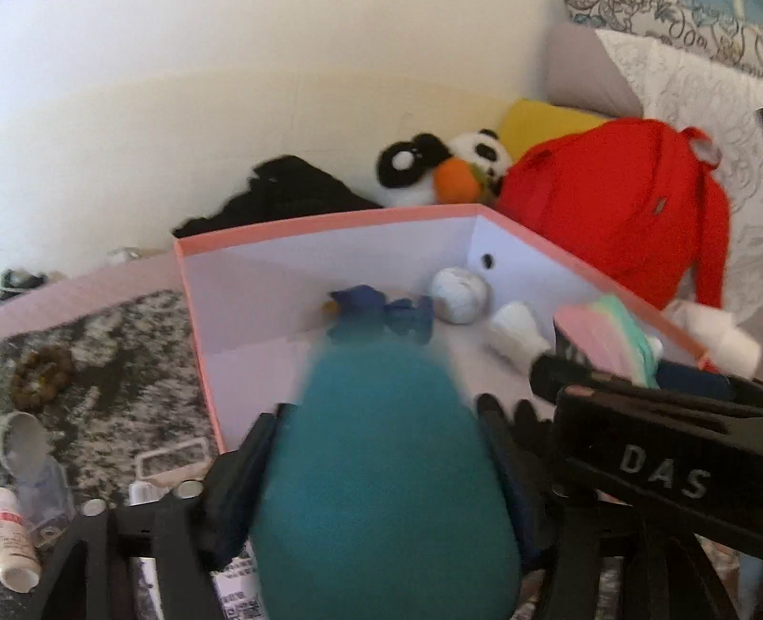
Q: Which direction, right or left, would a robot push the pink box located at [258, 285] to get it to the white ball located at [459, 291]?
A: right
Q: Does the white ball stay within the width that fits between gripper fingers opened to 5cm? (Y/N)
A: N
